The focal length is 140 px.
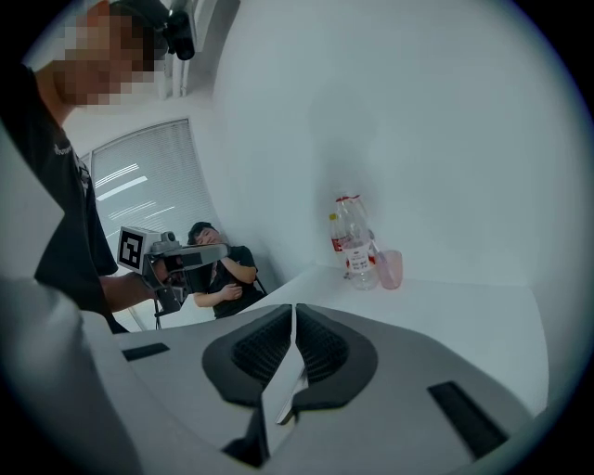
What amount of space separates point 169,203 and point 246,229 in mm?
734

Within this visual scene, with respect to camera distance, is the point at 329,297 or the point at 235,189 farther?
the point at 235,189

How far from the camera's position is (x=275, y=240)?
38.08 inches

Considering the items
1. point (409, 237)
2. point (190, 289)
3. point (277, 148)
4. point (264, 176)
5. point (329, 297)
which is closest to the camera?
point (190, 289)

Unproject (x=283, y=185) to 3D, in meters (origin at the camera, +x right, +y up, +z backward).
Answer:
(-0.058, 0.245, -0.647)

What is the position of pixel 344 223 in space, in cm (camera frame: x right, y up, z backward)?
(15.4, 4.1, -42.6)

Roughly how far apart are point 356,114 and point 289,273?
964 millimetres

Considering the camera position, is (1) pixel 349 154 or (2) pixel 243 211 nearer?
(1) pixel 349 154

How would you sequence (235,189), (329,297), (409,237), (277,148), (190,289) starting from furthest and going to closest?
(235,189)
(277,148)
(329,297)
(409,237)
(190,289)

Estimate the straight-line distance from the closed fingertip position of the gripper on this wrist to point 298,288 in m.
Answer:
0.478

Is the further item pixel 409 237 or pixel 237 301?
pixel 237 301

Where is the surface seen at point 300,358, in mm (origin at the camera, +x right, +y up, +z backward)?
(10, -271, -253)

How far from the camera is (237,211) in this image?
124.3 centimetres

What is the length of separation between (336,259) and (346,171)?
1.145ft

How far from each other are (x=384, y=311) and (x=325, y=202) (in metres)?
0.385

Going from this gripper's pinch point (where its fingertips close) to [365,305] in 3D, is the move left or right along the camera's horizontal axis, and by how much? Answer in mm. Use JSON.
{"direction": "right", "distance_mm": 196}

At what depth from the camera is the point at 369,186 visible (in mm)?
344

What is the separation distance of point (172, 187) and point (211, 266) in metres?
1.257

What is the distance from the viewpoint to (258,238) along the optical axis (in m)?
1.244

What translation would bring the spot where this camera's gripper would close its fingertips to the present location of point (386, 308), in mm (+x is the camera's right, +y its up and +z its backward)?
(235, -129, -187)

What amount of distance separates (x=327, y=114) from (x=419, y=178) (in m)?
0.313

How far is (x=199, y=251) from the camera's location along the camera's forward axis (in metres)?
0.201

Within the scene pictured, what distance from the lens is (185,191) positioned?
101.6cm

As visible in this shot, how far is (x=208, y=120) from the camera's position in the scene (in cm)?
105.9

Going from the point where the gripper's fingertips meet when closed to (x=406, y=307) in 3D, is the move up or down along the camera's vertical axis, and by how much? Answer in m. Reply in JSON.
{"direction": "down", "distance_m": 0.119}

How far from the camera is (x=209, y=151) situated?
109.9cm

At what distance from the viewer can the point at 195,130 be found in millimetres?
1011
